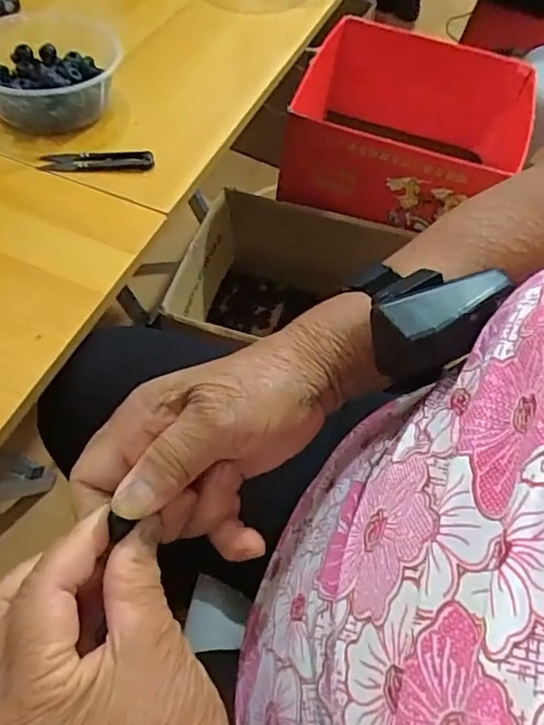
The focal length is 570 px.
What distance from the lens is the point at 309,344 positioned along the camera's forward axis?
0.269m

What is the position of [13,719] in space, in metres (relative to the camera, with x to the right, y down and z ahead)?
(-0.083, 0.115, 0.185)

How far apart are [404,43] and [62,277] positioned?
0.922 metres

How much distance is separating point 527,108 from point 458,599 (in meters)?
1.268

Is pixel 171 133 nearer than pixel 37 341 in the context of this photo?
No

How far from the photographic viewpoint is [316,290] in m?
1.101

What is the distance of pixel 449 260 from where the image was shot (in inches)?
11.37

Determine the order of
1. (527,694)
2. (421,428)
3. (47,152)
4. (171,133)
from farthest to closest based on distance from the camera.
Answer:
(171,133) > (47,152) > (421,428) > (527,694)

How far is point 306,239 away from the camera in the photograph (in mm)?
991

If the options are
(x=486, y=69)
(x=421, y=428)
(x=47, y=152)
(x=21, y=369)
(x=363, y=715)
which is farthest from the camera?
(x=486, y=69)

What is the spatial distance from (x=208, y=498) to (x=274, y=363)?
0.070 metres

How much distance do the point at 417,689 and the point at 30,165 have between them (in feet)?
1.669

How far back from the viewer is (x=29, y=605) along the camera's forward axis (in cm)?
20.4

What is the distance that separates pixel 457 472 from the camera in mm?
193

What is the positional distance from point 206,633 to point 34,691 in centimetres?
25.2

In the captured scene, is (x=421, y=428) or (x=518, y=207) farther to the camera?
(x=518, y=207)

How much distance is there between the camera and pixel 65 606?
210mm

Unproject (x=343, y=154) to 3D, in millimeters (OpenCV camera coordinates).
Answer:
(108, -316, 863)

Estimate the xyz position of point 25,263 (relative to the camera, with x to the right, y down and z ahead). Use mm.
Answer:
(-194, -79, 446)

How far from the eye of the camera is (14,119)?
1.707 ft

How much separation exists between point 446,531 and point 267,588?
0.157m

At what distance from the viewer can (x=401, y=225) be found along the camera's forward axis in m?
0.937

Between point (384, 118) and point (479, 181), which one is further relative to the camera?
point (384, 118)
